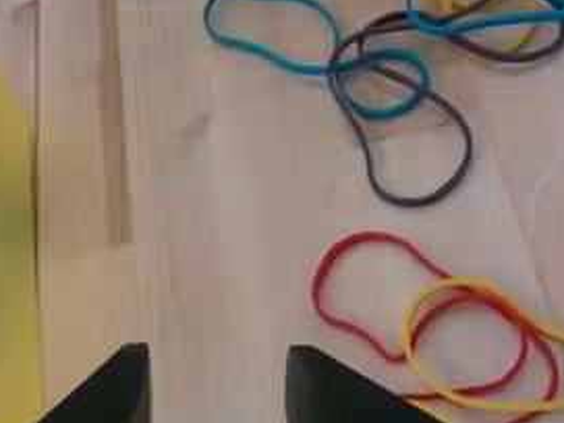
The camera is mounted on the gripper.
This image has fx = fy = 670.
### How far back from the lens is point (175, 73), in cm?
Approximately 28.8 cm

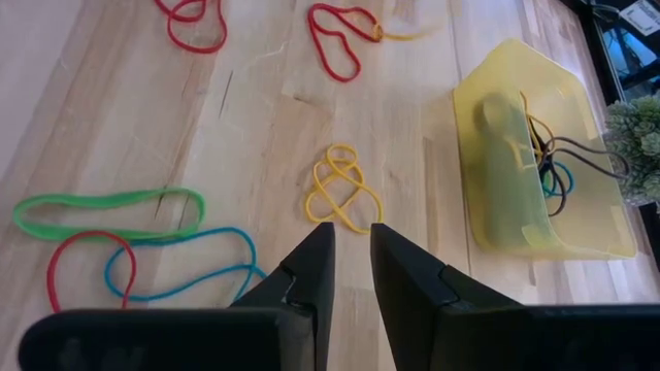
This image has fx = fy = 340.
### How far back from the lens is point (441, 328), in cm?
Approximately 6.0 cm

